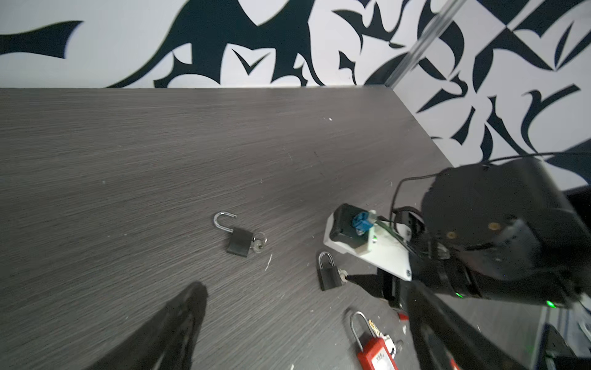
[request] Would the fingertips overshoot the red padlock at (x=374, y=357) if the gripper advanced 4 cm?
[reply] no
[request] When the small black padlock at (x=329, y=276) is moved to the red padlock at (x=374, y=357), is the motion up or down in the image?
[reply] down
[request] Seen in this image, does the red padlock at (x=374, y=357) lie right or left of the gripper?
[reply] right
[request] In the camera image, which side of the hand is the small black padlock at (x=329, y=276) on: right or left?
[reply] right
[request] fingertips short of the small black padlock at (x=329, y=276) after moving the gripper 28 cm forward?
[reply] no
